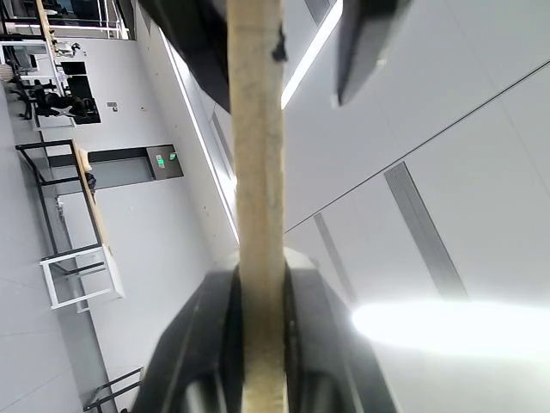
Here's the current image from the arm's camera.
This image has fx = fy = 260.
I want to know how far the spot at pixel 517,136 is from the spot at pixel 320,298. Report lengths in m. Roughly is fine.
1.7 metres
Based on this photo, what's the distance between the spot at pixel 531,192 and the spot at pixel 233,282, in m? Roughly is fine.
1.7 metres
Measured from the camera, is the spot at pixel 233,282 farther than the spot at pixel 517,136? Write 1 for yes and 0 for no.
0
